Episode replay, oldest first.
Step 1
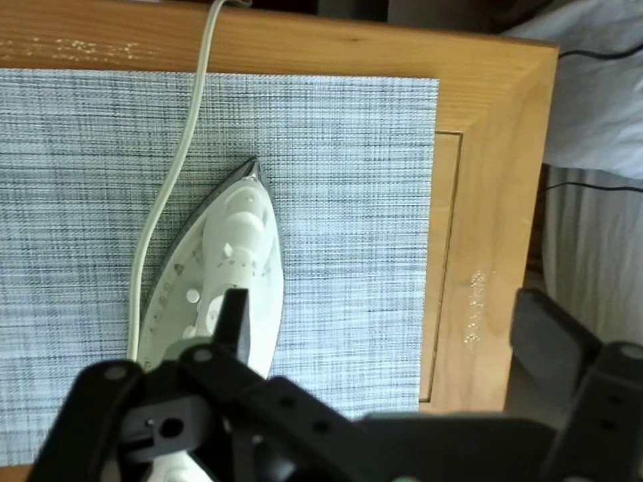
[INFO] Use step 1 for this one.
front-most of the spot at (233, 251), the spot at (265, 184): the spot at (233, 251)
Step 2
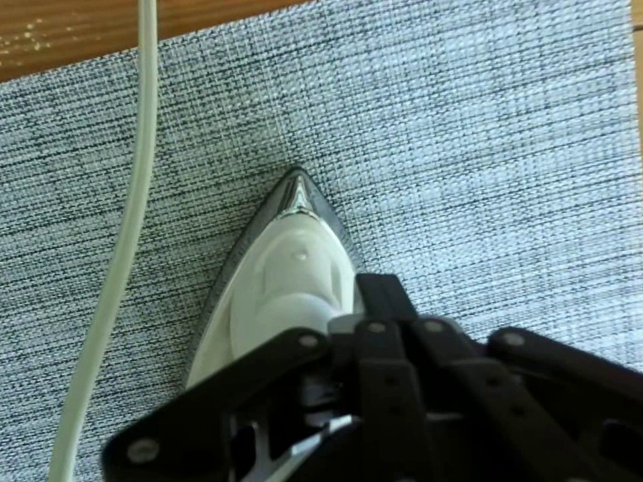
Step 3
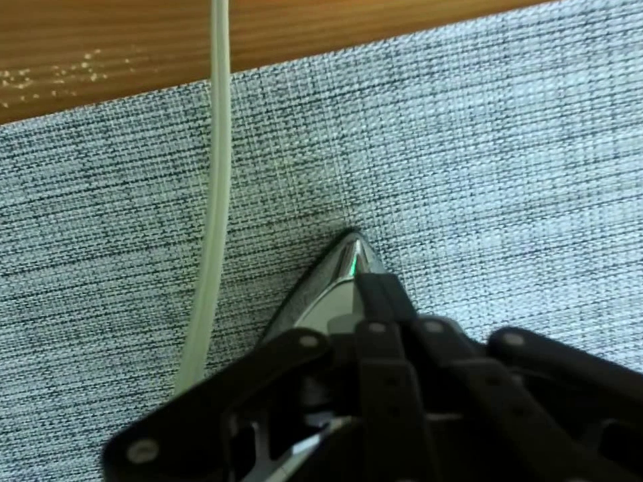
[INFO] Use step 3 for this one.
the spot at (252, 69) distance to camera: 208 mm
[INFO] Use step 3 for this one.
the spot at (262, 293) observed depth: 230 mm
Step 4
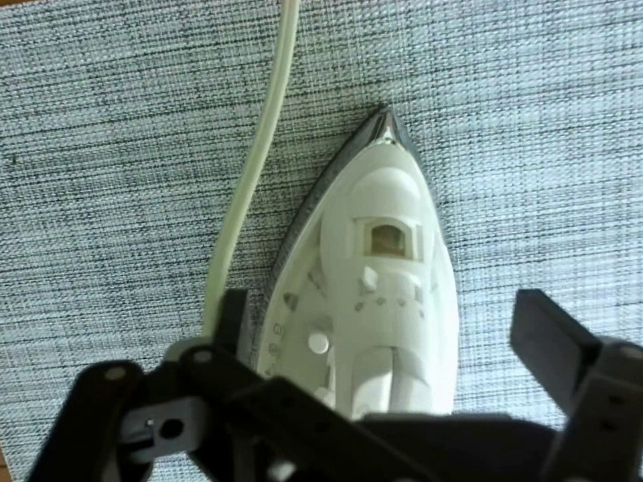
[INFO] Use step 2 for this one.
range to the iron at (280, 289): 184 mm
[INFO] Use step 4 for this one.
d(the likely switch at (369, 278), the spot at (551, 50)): 159 mm
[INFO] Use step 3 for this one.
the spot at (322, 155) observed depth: 219 mm
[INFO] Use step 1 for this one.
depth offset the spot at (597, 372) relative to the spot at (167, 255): -300 mm
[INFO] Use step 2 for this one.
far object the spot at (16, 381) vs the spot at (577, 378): the spot at (16, 381)
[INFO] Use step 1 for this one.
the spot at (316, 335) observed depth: 460 mm
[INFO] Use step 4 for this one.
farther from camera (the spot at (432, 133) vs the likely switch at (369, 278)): the spot at (432, 133)
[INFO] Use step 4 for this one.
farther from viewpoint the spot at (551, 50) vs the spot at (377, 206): the spot at (551, 50)
